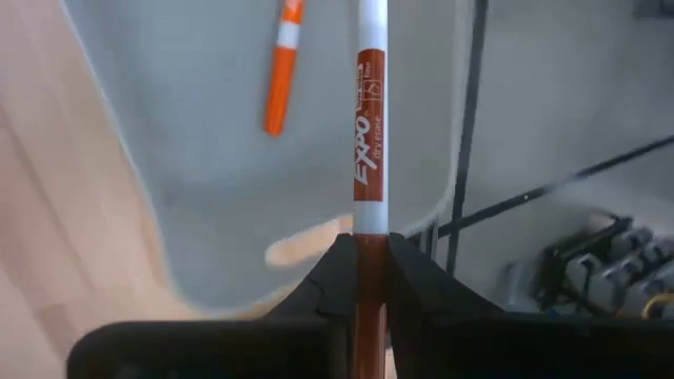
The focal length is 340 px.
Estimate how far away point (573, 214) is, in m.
2.40
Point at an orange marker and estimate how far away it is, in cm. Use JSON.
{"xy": [284, 79], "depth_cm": 19.2}
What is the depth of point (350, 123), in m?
0.23
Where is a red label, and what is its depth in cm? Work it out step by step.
Position in the image: (369, 175)
Endpoints: (369, 200), (371, 50)
Span in pixels = √((371 - 369)² + (200 - 50)²) = 150 px
True span ≈ 4.8 cm
Depth = focal length × true span / span in pixels = 340 × 4.8 / 150 = 10.9 cm
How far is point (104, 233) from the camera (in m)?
0.18
